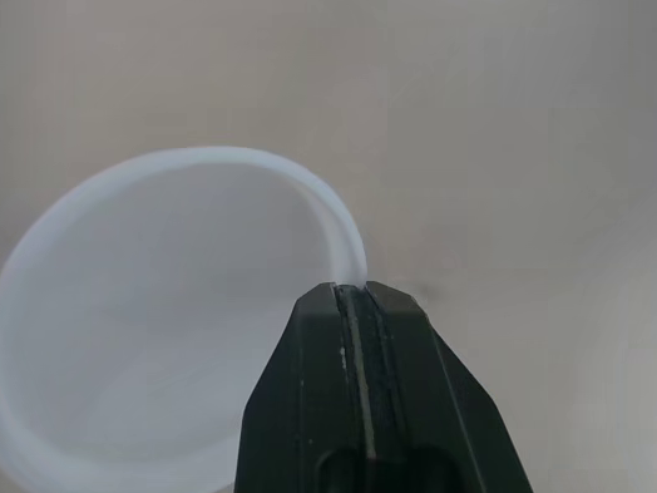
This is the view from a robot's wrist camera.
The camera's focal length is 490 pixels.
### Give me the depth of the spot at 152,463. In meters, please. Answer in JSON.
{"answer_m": 0.100}

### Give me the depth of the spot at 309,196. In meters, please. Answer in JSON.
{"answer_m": 0.098}

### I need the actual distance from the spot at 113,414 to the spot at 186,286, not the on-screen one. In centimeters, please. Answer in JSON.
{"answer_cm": 3.0}

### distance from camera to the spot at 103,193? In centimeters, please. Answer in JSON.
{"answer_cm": 8.7}

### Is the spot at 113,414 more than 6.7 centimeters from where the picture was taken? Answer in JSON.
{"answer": true}

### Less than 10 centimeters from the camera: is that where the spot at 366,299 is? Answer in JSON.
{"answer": true}

